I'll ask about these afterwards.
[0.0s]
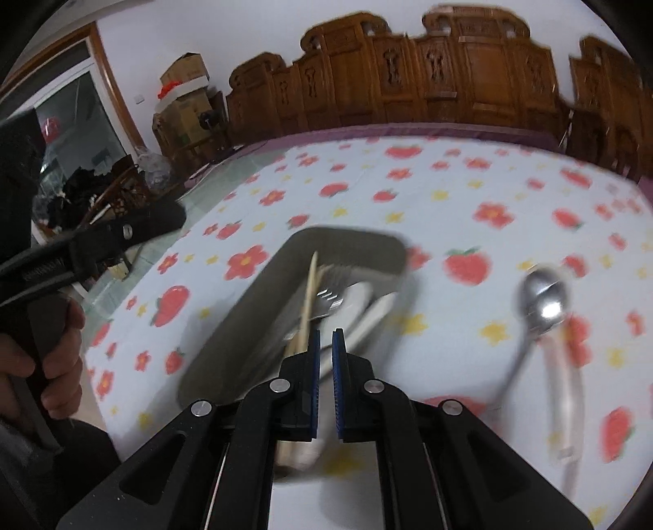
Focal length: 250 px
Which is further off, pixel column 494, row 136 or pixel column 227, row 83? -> pixel column 227, row 83
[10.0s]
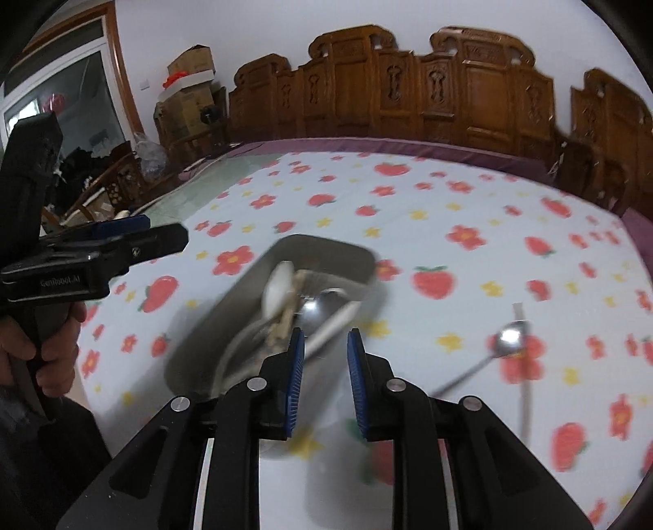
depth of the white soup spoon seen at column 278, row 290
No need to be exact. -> roughly 10 inches
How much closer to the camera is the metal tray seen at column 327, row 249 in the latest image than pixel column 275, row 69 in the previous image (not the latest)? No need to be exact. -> 36 inches
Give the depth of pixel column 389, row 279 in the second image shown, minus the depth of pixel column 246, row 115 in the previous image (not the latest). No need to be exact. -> -48 inches
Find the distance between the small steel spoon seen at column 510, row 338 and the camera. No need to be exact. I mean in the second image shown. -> roughly 7 inches
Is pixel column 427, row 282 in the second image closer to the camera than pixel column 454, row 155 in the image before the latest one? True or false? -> true
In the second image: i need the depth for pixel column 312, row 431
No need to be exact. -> roughly 7 inches
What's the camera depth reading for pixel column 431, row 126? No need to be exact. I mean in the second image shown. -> roughly 38 inches
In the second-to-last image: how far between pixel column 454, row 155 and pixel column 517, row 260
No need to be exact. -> roughly 12 inches
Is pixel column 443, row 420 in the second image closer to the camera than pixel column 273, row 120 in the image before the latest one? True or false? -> true
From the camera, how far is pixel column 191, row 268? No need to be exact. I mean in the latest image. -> roughly 15 inches
